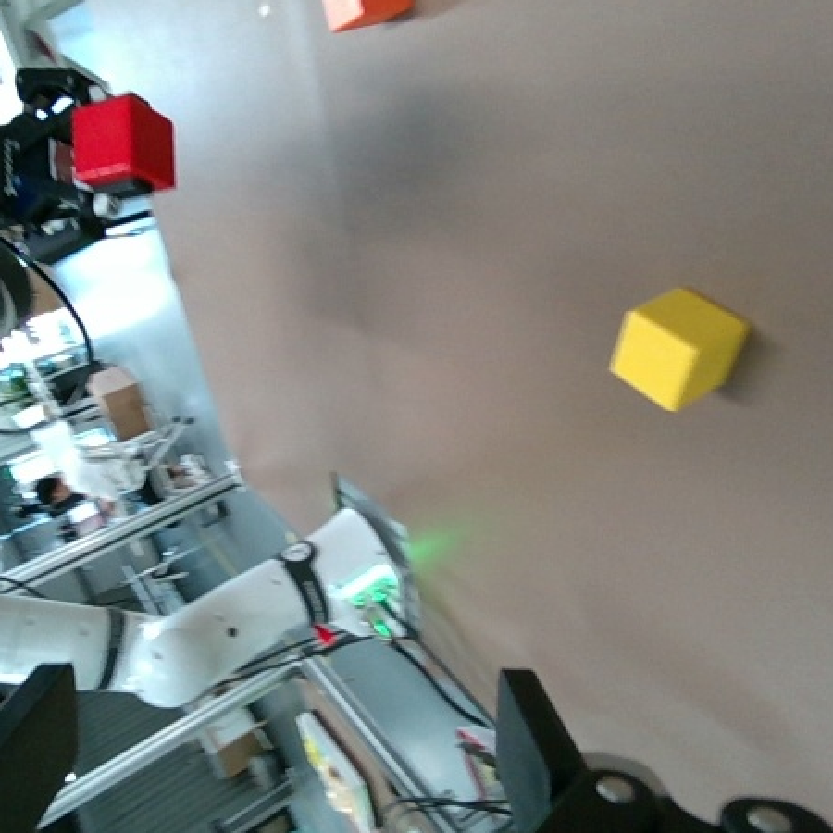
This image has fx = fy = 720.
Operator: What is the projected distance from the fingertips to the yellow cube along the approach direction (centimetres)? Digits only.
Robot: 25.8
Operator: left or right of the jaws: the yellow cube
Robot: right
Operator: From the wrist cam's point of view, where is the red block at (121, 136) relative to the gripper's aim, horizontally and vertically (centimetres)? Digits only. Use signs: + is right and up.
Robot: -12.6, 20.8
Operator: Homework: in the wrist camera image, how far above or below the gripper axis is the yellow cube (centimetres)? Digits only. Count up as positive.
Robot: 7.8
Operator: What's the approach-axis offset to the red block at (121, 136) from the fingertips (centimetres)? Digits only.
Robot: 31.6
